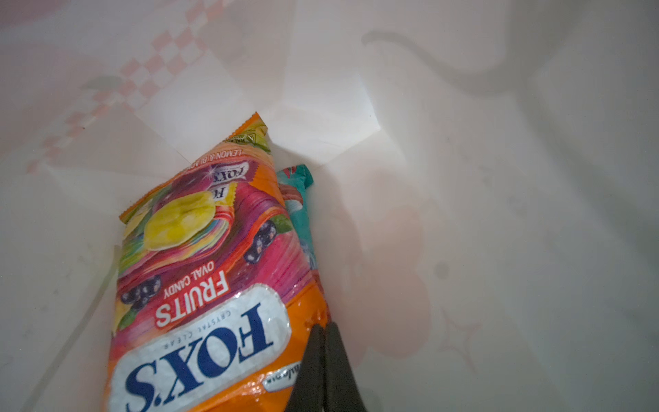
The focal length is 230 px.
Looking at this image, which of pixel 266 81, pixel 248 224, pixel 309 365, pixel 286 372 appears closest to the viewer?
pixel 309 365

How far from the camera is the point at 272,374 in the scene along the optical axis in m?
0.094

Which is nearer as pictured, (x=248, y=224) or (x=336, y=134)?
(x=248, y=224)

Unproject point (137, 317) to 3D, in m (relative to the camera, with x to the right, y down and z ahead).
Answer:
(-0.096, 0.054, 0.117)

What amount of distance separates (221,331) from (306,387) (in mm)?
60

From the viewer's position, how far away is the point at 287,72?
0.458ft

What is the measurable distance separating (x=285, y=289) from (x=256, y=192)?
48 millimetres

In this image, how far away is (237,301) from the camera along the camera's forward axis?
0.106m

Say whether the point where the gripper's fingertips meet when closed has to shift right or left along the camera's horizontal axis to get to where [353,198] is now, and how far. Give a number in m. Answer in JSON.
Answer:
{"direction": "right", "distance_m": 0.022}

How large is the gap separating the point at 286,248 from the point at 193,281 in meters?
0.051

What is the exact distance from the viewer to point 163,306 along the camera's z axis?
0.116 m

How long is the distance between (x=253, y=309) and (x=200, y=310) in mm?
28

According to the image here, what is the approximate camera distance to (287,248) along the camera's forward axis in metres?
0.107

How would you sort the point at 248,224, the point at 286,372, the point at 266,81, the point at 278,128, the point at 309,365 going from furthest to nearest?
the point at 278,128
the point at 266,81
the point at 248,224
the point at 286,372
the point at 309,365

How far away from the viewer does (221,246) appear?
0.115m

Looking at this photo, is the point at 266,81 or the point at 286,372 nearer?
the point at 286,372

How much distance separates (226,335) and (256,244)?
40 mm

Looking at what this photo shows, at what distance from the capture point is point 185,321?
4.35 inches

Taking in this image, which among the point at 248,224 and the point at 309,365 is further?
the point at 248,224

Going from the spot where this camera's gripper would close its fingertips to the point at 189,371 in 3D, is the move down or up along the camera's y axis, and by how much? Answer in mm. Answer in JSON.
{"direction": "down", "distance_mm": 19}

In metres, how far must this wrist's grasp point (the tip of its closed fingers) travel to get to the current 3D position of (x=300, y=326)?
0.010

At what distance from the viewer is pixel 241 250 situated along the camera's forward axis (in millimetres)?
111

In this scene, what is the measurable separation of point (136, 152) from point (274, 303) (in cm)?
13.1

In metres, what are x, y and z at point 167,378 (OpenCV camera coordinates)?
(-0.071, 0.074, 0.104)

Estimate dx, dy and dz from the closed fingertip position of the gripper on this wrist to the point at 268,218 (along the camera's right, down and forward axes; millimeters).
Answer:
(-26, -44, 18)

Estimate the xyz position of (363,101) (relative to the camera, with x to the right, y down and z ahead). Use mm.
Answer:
(27, -68, 160)

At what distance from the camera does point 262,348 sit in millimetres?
97
